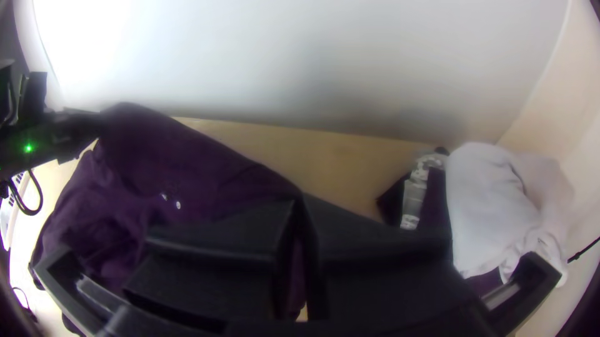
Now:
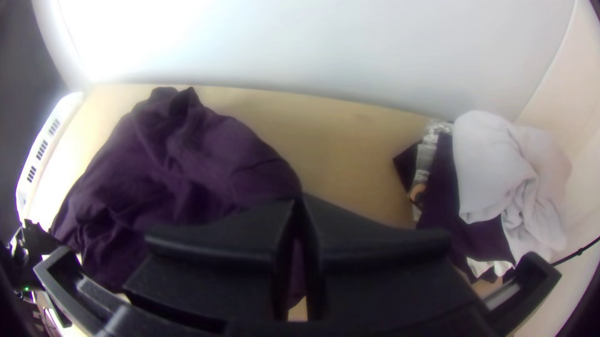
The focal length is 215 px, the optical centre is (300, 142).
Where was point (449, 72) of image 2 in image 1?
[435, 91]
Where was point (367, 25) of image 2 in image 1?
[345, 44]
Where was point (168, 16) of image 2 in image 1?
[132, 39]
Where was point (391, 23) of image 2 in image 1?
[372, 40]
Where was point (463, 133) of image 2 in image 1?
[458, 170]
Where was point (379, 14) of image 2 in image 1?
[358, 31]
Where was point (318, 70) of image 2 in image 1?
[291, 96]
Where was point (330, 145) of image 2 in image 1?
[304, 187]
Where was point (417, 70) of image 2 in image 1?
[401, 91]
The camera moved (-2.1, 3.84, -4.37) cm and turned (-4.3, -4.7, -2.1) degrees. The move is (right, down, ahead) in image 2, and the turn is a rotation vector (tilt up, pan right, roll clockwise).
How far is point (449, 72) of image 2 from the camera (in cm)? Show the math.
Same point in image 1: (435, 91)
Lens distortion: too large to triangulate
Depth by eye: about 41.6 cm
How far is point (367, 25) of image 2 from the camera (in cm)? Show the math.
Same point in image 1: (345, 44)
Lens distortion: too large to triangulate
Depth by eye: about 37.6 cm
